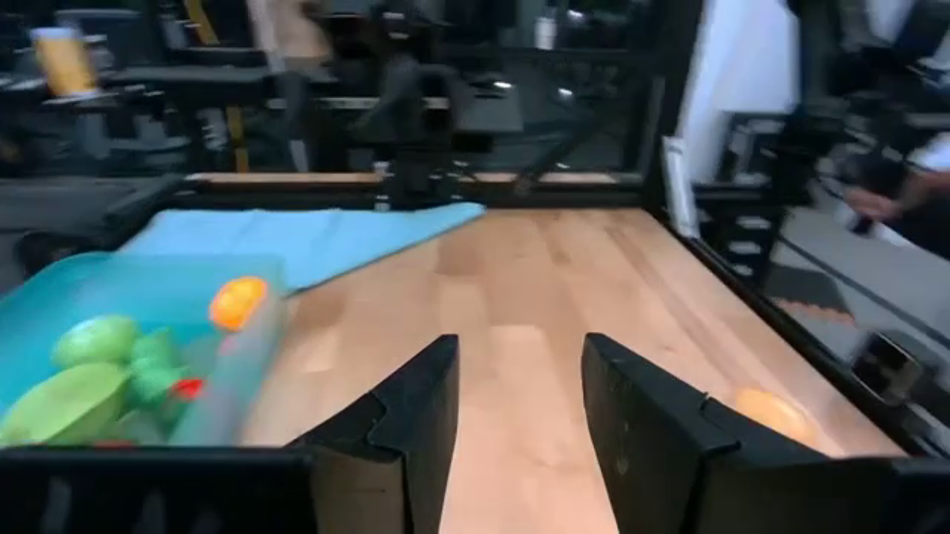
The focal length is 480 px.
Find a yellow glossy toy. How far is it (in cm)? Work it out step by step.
Location: (242, 294)
Edges: (218, 326), (254, 277)
Span in the image = sqrt((254 - 218)^2 + (326 - 277)^2) = 61 px
Real span ≈ 4.9 cm
Distance = focal length * real span / span in the image = 480 * 4.9 / 61 = 38.6 cm
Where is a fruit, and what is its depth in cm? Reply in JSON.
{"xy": [100, 338], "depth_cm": 35.6}
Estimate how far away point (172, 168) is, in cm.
271.8
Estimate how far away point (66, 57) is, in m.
1.658
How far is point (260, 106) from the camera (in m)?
0.972
